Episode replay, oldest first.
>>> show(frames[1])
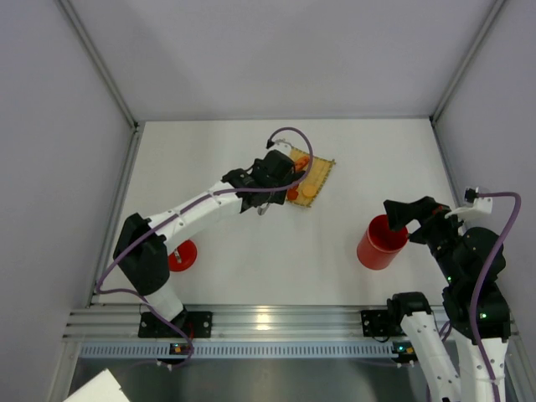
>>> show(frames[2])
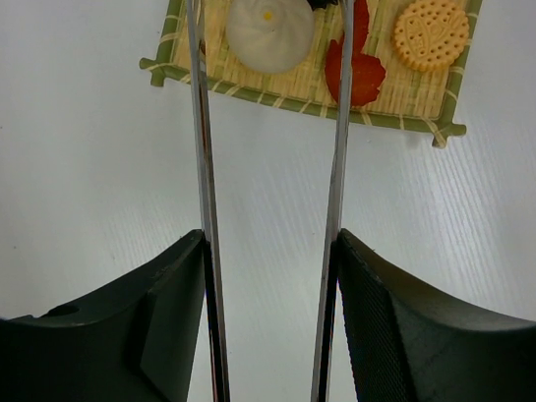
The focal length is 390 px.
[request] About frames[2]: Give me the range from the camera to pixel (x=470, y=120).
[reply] 27.2 centimetres.
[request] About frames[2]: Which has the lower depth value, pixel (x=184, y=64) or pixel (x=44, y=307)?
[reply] Pixel (x=184, y=64).
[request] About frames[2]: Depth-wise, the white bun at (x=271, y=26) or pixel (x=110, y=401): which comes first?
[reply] Pixel (x=110, y=401).
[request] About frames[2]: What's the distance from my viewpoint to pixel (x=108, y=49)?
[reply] 28.9 centimetres.
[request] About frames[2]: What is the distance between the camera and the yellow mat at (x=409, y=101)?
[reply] 26.1 centimetres.
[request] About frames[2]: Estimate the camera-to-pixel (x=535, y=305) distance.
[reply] 28.5 centimetres.
